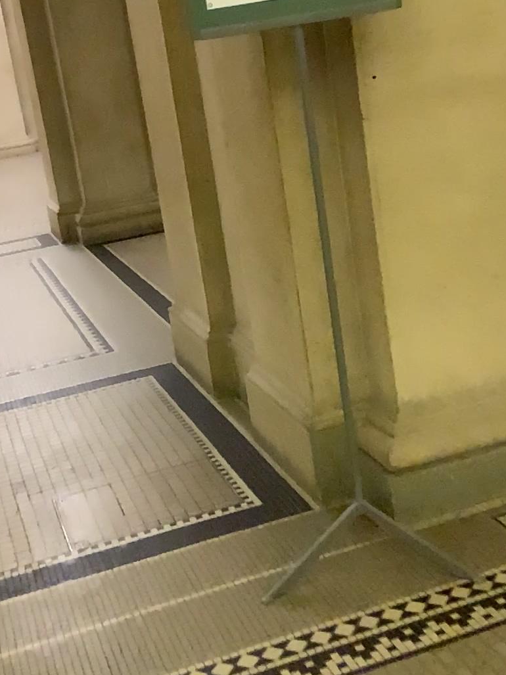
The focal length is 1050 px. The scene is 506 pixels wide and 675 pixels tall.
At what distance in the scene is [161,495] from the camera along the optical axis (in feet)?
11.3

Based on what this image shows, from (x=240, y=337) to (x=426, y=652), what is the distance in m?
1.80

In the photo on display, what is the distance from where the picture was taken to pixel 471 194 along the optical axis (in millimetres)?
2948

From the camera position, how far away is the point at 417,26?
109 inches

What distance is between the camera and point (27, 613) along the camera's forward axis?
111 inches

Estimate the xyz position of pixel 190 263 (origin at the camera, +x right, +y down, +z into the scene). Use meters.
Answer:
(-0.26, -0.31, 4.31)

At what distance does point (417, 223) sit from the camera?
2.93 meters

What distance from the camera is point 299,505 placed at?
10.7ft

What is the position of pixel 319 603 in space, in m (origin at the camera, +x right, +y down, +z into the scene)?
(0.16, 0.66, 2.68)

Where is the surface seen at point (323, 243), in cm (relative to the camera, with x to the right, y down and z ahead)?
(20, -27, 296)

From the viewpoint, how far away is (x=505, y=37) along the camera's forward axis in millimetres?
2888

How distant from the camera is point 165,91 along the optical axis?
3.99 meters

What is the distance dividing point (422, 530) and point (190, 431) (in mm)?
1217

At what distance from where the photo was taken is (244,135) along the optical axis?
10.5ft
